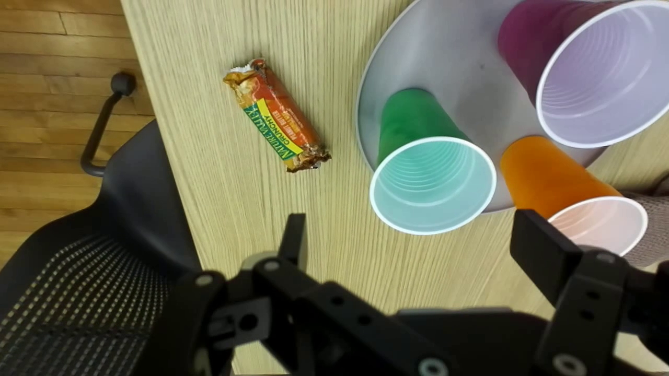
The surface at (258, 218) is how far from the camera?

18.3 inches

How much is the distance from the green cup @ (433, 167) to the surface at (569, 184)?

4.5 inches

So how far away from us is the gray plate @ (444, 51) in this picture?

13.3 inches

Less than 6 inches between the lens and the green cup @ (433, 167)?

nope

